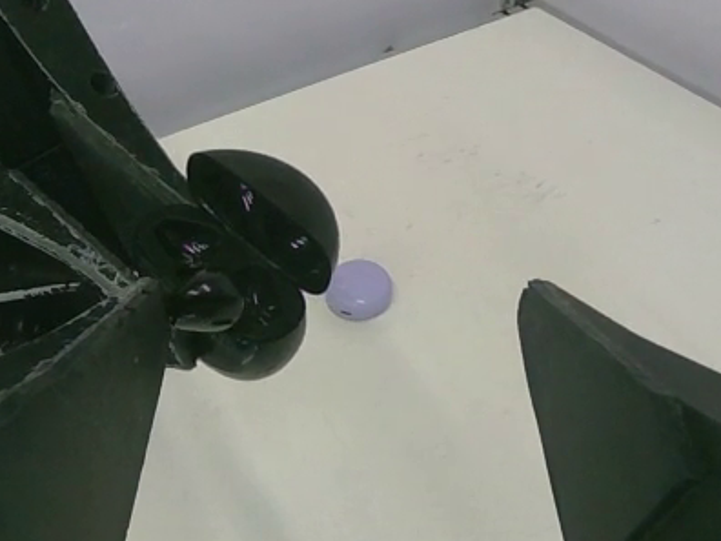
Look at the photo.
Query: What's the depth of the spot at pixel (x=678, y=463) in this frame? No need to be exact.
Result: About 8 cm.
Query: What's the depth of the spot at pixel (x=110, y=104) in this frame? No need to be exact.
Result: About 20 cm.
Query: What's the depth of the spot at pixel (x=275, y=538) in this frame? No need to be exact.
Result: About 42 cm.
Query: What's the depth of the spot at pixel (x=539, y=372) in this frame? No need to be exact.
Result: About 14 cm.
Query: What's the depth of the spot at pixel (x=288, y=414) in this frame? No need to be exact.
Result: About 47 cm.
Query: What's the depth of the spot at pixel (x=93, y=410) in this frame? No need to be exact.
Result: About 11 cm.
